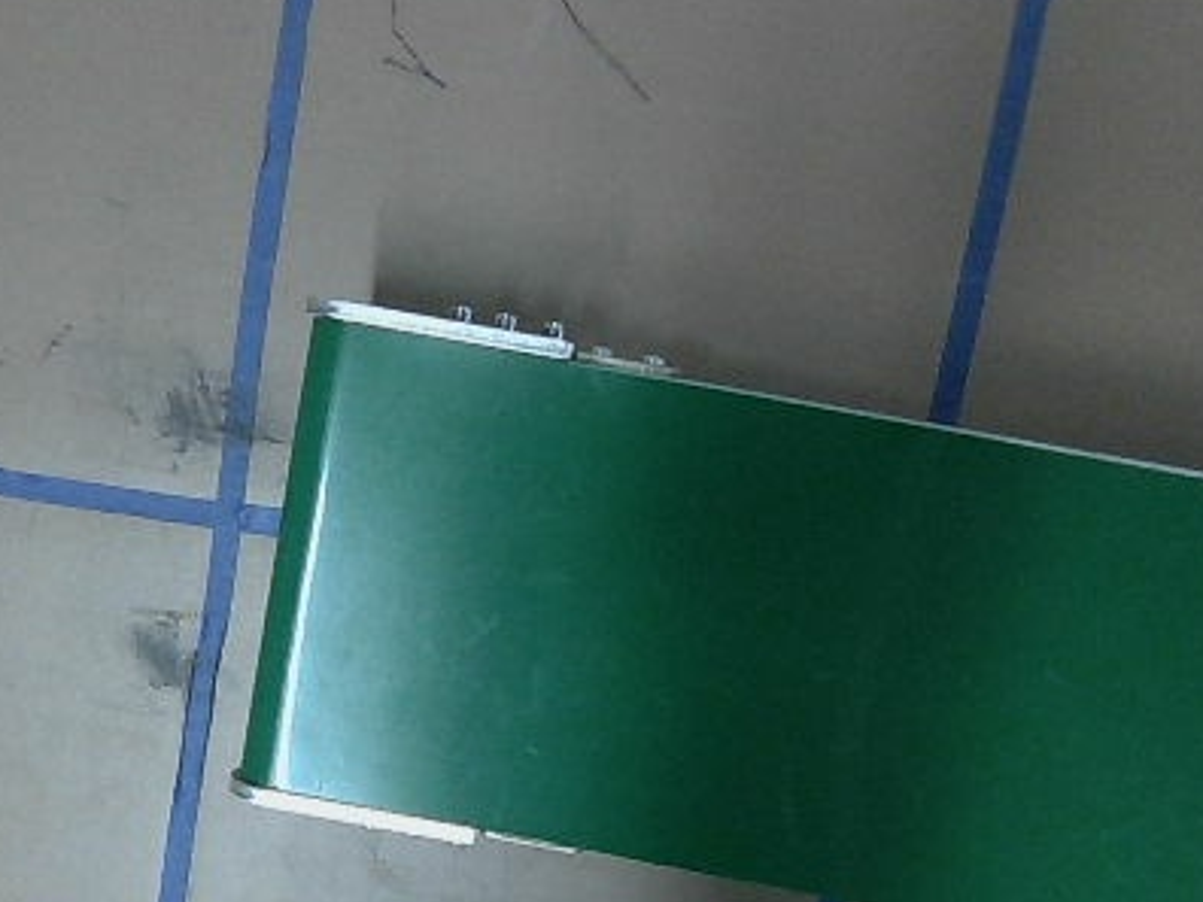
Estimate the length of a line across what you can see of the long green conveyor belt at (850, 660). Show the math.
Real size ≈ 14.4 cm
Opposite edges: (811, 887), (893, 421)
Size in pixels = sqrt((893 - 811)^2 + (887 - 421)^2) = 473 px
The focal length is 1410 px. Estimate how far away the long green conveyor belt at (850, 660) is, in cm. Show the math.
Depth = focal length * real size / size in pixels = 1410 * 14.4 / 473 = 42.9 cm
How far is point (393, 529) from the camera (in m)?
0.431
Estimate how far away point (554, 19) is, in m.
0.471
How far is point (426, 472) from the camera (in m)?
0.428
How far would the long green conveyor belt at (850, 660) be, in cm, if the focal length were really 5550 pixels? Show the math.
Depth = focal length * real size / size in pixels = 5550 * 14.4 / 473 = 169.0 cm
